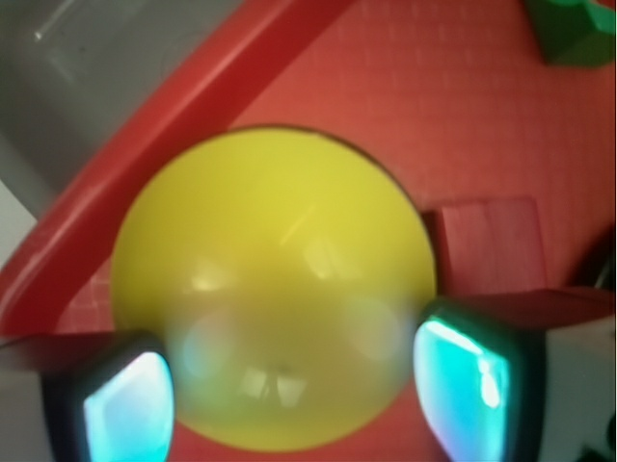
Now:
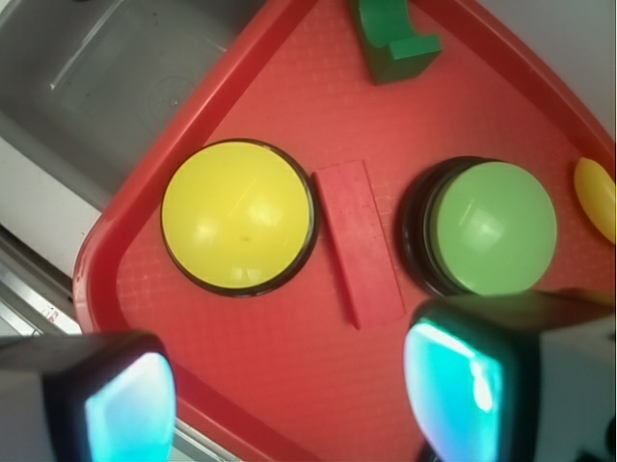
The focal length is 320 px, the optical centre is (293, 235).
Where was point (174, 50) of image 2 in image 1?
out of view
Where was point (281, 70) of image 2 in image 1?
[384, 16]
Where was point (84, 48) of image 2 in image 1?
out of view
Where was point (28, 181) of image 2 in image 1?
out of view
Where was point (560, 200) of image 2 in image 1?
out of view
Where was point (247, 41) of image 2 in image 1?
out of view
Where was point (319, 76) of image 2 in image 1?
[450, 33]
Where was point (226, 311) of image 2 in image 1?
hidden
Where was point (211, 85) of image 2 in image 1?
[255, 19]
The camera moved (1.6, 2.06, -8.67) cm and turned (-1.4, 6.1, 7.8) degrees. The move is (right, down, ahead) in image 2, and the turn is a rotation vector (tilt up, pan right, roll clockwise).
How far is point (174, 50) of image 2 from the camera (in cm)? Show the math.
Same point in image 1: out of view, so can't triangulate
Depth by eye: about 21.4 cm
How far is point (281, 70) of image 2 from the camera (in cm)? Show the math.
Same point in image 1: (384, 16)
Lens distortion: too large to triangulate
Depth by eye: about 18.9 cm
